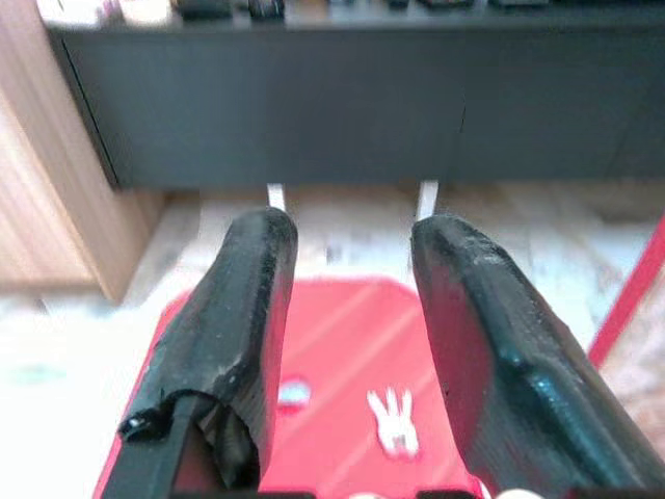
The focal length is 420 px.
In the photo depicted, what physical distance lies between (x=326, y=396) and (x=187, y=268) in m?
0.854

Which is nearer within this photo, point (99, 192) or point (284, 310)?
point (284, 310)

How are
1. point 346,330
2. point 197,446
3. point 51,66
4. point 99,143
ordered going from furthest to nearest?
point 99,143 → point 51,66 → point 346,330 → point 197,446

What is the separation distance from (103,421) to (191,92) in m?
0.665

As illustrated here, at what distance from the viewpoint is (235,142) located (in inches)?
36.07

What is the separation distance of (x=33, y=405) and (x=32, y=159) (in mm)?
475

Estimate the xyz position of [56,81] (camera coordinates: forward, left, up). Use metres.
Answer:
(0.807, 0.513, 0.298)

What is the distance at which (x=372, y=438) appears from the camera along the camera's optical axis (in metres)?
0.300

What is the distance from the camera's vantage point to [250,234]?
78mm

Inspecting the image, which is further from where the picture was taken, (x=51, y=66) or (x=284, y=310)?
(x=51, y=66)

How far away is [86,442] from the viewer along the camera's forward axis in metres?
0.756

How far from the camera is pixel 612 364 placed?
0.341m

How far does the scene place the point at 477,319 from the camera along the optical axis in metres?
0.064

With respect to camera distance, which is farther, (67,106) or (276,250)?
(67,106)

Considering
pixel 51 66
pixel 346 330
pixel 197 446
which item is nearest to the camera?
pixel 197 446

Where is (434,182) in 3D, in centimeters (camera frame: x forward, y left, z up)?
(98.7, -26.3, 13.1)

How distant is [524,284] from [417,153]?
0.912 meters

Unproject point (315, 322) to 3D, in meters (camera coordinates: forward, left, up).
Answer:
(0.387, 0.008, -0.079)

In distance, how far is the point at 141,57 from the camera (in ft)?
2.654

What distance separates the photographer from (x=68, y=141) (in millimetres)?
831

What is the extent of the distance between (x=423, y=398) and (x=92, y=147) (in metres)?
0.887

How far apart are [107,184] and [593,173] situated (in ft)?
3.741

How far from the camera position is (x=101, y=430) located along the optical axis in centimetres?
77.2
